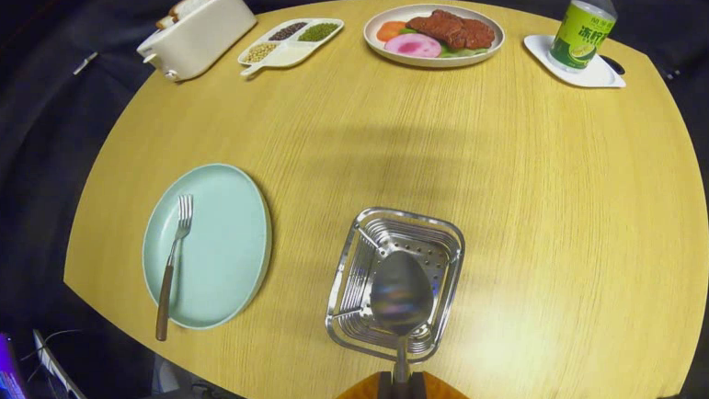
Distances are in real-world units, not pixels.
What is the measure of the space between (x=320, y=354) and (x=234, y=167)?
0.26 metres

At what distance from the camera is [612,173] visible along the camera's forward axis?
0.806 ft

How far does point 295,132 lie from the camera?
371mm

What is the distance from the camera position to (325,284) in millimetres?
290

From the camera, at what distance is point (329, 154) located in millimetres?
345

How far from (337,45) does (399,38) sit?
4.08 inches

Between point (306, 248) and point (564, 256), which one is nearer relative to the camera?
point (564, 256)

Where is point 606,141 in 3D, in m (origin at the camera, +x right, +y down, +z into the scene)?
(0.286, -0.101, 0.261)

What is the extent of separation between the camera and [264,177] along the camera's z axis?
1.171ft

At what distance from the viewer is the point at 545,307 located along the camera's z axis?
225mm

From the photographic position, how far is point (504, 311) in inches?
9.28

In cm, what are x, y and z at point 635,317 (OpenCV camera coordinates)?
(28.8, 12.3, 18.4)

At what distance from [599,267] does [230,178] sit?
0.43 m

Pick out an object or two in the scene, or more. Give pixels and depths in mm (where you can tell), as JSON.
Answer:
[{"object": "metal spoon", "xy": [402, 293]}, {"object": "white toaster", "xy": [197, 34]}, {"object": "green bottle", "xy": [585, 28]}, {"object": "pale green plate", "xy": [229, 239], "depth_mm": 330}, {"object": "square metal cutlery holder", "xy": [360, 261]}, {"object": "fork", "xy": [172, 261], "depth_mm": 332}]

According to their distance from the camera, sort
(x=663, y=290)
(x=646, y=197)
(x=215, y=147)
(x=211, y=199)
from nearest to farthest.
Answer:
(x=663, y=290)
(x=646, y=197)
(x=211, y=199)
(x=215, y=147)

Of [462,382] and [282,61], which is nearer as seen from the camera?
[462,382]

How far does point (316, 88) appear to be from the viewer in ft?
1.30

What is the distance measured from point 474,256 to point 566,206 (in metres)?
0.12
